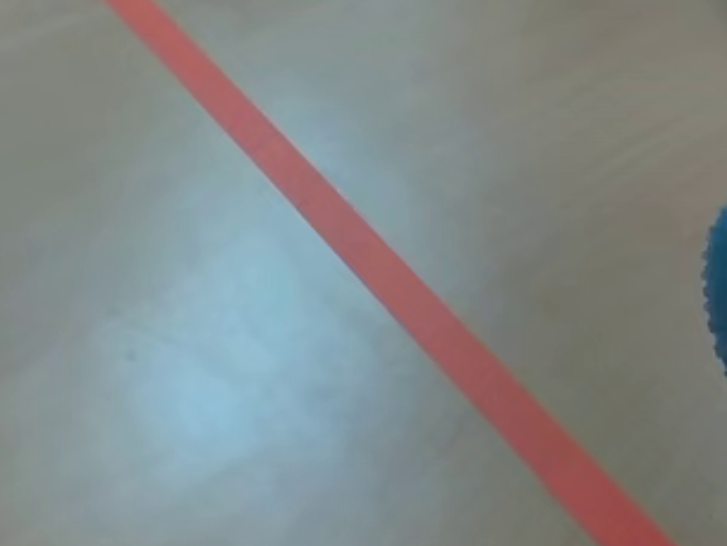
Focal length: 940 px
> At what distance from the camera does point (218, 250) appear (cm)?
about 35.7 cm
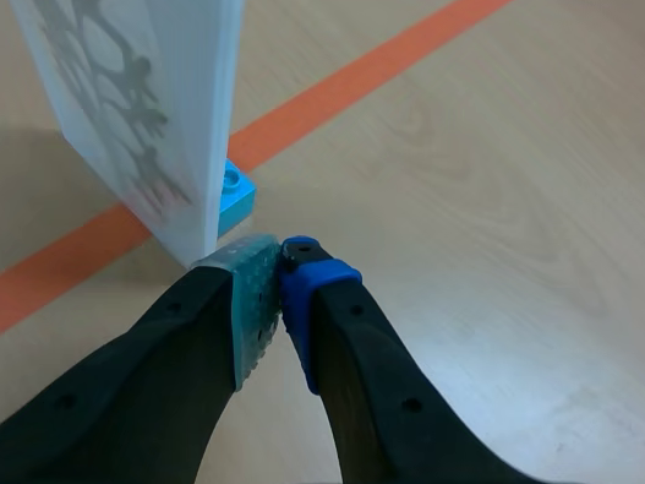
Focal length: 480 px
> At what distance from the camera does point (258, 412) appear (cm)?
about 17.6 cm
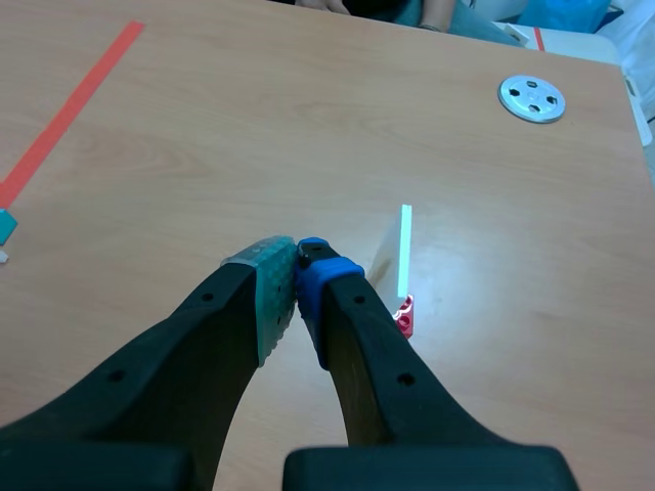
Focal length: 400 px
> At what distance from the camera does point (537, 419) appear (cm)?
about 28.6 cm
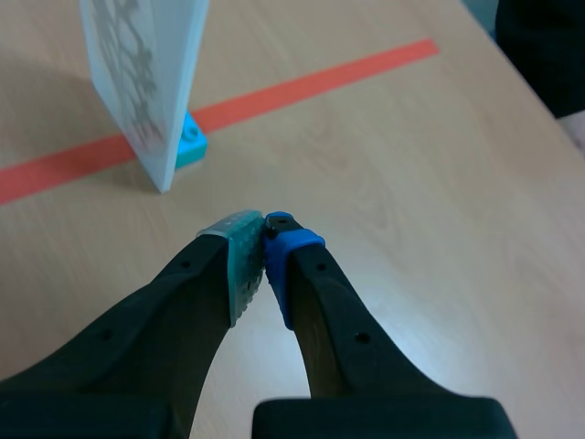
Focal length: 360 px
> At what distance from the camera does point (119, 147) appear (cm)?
about 23.1 cm
